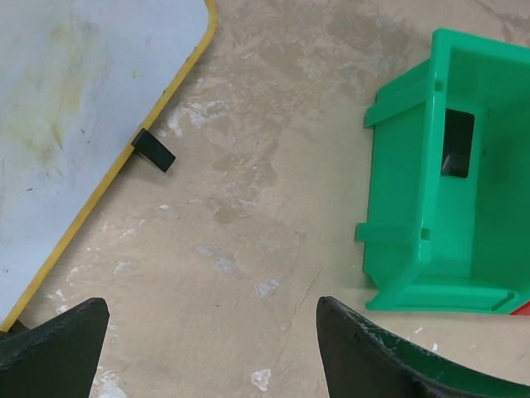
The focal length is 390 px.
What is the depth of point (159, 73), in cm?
24.5
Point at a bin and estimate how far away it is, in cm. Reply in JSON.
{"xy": [454, 233], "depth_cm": 32.7}
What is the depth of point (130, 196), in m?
0.275
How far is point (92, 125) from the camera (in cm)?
23.0
